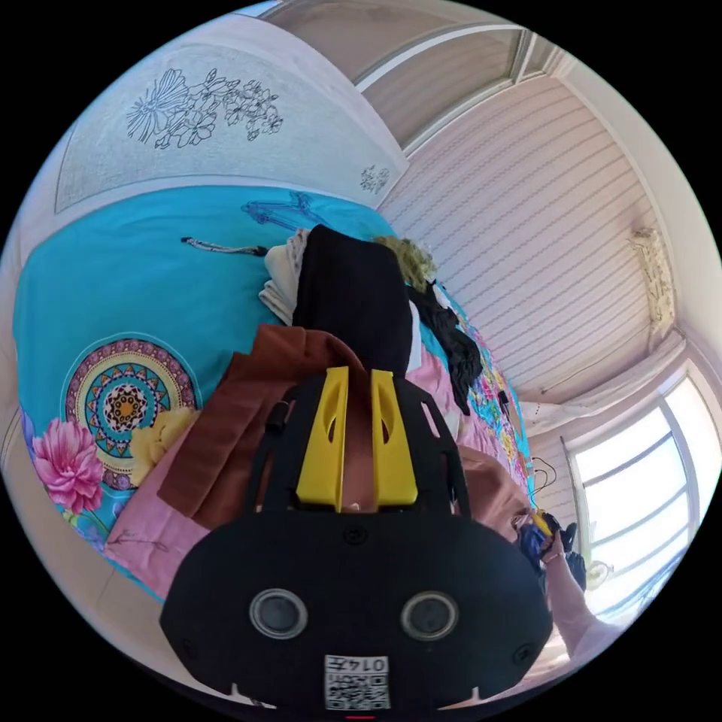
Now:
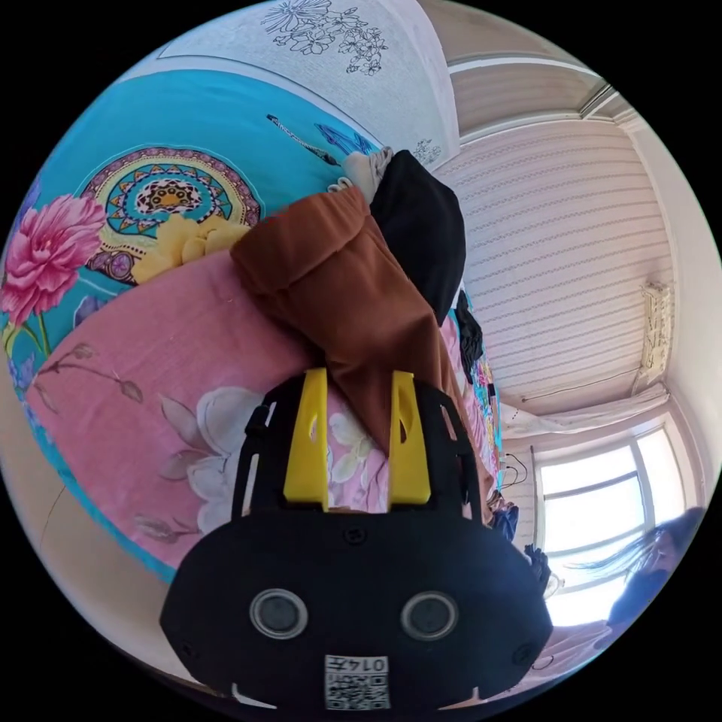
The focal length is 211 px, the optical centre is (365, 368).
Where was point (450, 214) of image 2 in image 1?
[377, 283]
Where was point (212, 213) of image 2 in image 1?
[156, 412]
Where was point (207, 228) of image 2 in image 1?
[158, 428]
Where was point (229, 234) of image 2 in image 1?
[175, 425]
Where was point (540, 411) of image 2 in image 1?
[562, 399]
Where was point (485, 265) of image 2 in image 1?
[468, 270]
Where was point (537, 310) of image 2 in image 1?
[532, 300]
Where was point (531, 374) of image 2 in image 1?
[543, 364]
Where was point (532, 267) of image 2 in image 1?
[515, 258]
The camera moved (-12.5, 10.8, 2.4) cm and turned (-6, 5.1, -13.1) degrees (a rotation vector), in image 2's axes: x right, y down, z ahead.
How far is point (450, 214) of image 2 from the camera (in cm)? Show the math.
Match in image 1: (377, 283)
Lens distortion: too large to triangulate
Depth ~ 30.5 cm
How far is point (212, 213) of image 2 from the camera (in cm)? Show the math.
Match in image 1: (156, 412)
Lens distortion: too large to triangulate
Depth ~ 12.2 cm
